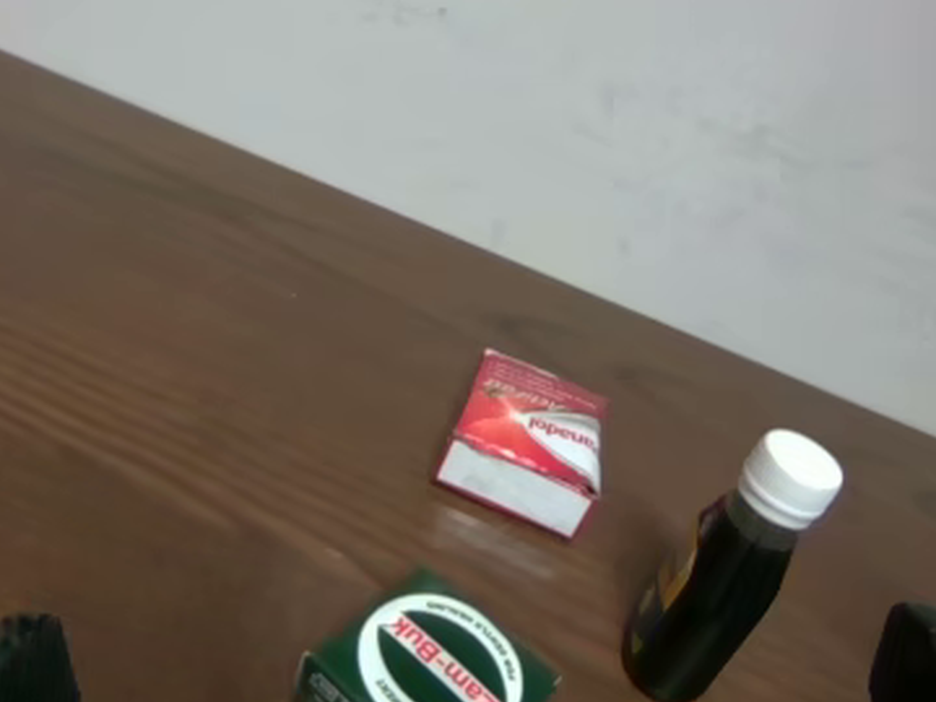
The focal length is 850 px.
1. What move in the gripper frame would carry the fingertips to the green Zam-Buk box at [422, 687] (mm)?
left 10 millimetres, down 133 millimetres, forward 116 millimetres
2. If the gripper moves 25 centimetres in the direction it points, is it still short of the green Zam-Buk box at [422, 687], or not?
no
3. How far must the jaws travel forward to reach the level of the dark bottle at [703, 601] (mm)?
159 millimetres
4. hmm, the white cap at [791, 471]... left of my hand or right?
right
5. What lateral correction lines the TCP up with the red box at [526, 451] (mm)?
right 31 millimetres
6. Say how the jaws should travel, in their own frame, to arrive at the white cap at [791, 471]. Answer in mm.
right 111 millimetres, down 85 millimetres, forward 161 millimetres
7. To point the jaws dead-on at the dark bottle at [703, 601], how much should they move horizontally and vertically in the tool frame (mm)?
right 88 millimetres, down 139 millimetres
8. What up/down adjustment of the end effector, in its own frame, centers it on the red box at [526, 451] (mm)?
down 129 millimetres
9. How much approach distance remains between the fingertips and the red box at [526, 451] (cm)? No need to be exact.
24 centimetres
